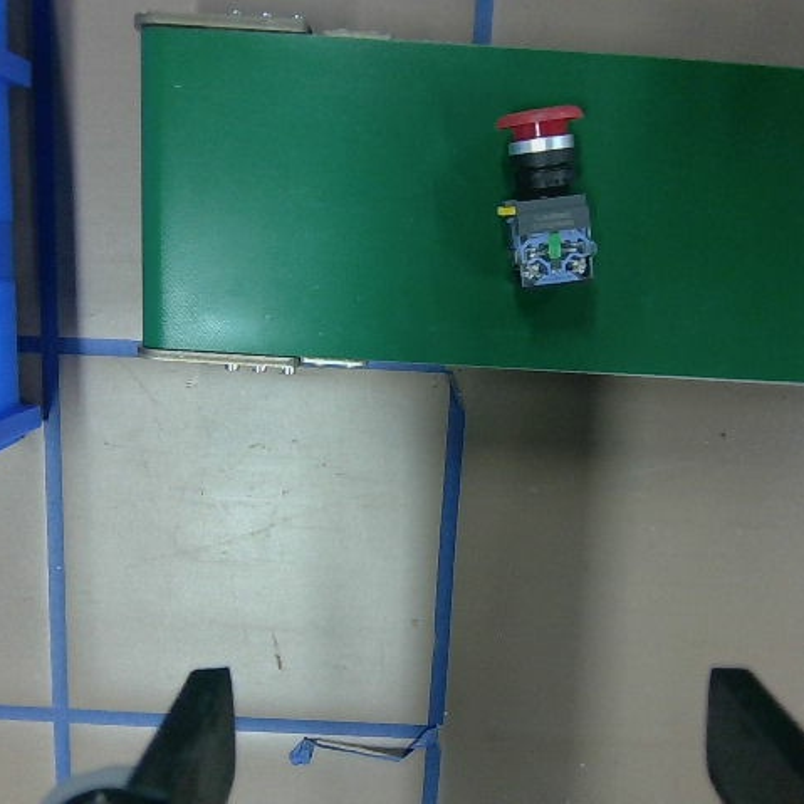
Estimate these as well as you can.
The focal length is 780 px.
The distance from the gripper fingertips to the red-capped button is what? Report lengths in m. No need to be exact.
0.27
